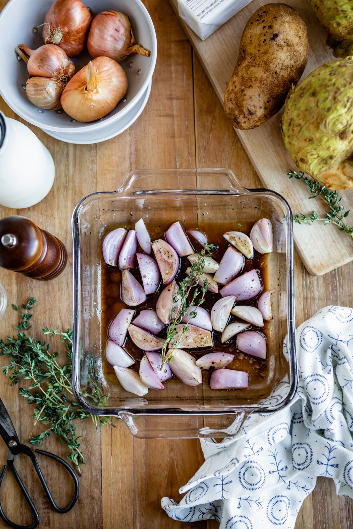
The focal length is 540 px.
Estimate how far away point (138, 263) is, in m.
0.550
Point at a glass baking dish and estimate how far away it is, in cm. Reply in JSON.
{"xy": [188, 209], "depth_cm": 56.1}
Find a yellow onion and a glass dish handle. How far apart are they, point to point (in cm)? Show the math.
Yellow onion: at (94, 90), depth ≈ 50.5 cm
Glass dish handle: at (184, 425), depth ≈ 54.6 cm
Difference across the image ≈ 33.8 cm
Depth difference = 54.6 − 50.5 = 4.1 cm
Total distance = √(difference across the image² + depth difference²) = √(33.8² + 4.1²) = 34.0 cm
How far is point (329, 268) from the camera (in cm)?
56.3
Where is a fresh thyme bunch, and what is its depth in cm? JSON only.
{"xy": [187, 301], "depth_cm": 54.7}
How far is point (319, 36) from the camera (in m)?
0.559
